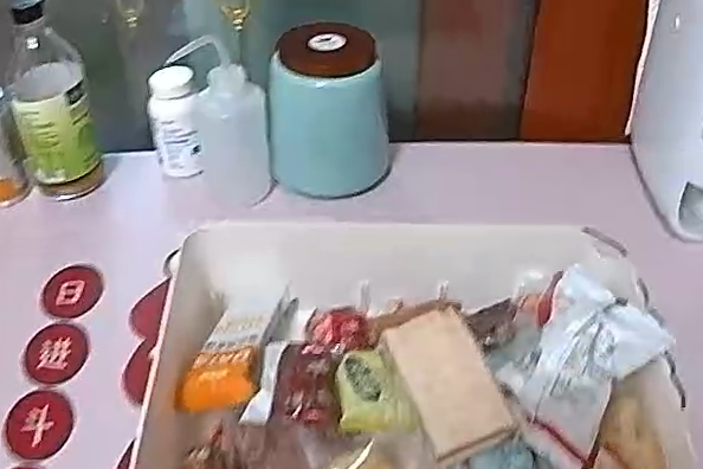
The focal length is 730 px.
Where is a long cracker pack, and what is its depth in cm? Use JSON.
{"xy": [450, 390], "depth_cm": 45.3}
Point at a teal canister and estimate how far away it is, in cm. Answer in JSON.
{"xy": [329, 111], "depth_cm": 59.8}
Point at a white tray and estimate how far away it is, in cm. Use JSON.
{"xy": [199, 265], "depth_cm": 51.8}
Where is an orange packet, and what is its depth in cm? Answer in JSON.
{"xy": [225, 366], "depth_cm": 45.5}
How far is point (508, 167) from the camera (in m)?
0.69
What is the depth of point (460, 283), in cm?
53.1
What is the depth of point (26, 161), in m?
0.67
